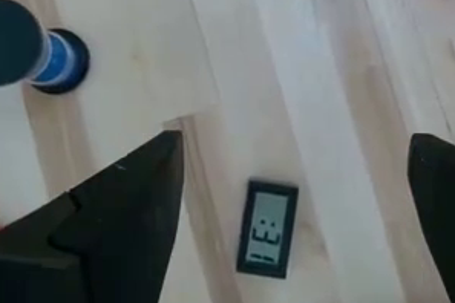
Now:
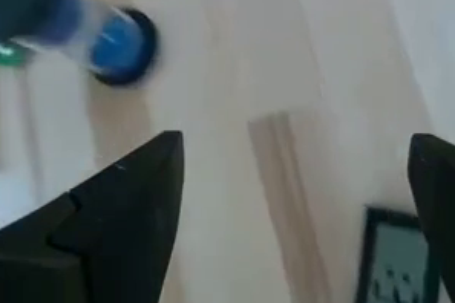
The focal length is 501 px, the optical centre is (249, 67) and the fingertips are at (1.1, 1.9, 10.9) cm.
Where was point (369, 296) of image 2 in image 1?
[250, 238]
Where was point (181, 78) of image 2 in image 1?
[109, 87]
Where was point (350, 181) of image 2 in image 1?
[236, 162]
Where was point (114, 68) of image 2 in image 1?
[55, 81]
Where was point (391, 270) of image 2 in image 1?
[264, 220]
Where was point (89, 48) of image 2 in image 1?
[41, 71]
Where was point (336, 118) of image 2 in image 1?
[227, 119]
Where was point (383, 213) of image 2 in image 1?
[260, 184]
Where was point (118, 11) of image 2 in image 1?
[54, 34]
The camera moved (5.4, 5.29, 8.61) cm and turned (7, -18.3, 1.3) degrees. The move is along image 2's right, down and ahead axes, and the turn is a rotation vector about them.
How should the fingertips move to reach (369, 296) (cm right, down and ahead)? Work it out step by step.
Match in image 1: (250, 238)
Lens distortion: small
With the camera's turn undone = (250, 238) rotated by (-7, 18.3, -1.3) degrees = (426, 320)
Disparity in x = 426 - 369 = 57 px
Pixels from centre = 426 - 249 = 177 px
Depth = (focal length * move right - pixels from centre * move ahead) / disparity = (501 * 5.4 - 177 * 8.61) / 57 = (2705.4 - 1523.97) / 57 = 1181.43 / 57 = 20.7 cm
Right of the camera = (x - centre x) * depth / focal length = (369 - 249) * 20.7 / 501 = 5.0 cm
Down from the camera = (y - centre y) * depth / focal length = (296 - 67) * 20.7 / 501 = 9.5 cm
From the fingertips = (right, down, depth) - fingertips = (5.0, 9.5, 20.7) - (1.1, 1.9, 10.9) = (3.9, 7.6, 9.8) cm
Between the fingers? no
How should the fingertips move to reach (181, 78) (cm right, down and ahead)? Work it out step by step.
Match in image 1: (109, 87)
Lens distortion: small
With the camera's turn undone = (109, 87) rotated by (-7, 18.3, -1.3) degrees = (273, 149)
Disparity in x = 273 - 181 = 92 px
Pixels from centre = 273 - 249 = 24 px
Depth = (focal length * move right - pixels from centre * move ahead) / disparity = (501 * 5.4 - 24 * 8.61) / 92 = (2705.4 - 206.64) / 92 = 2498.76 / 92 = 27.2 cm
Right of the camera = (x - centre x) * depth / focal length = (181 - 249) * 27.2 / 501 = -3.7 cm
Down from the camera = (y - centre y) * depth / focal length = (78 - 67) * 27.2 / 501 = 0.6 cm
From the fingertips = (right, down, depth) - fingertips = (-3.7, 0.6, 27.2) - (1.1, 1.9, 10.9) = (-4.8, -1.3, 16.3) cm
Between the fingers? no
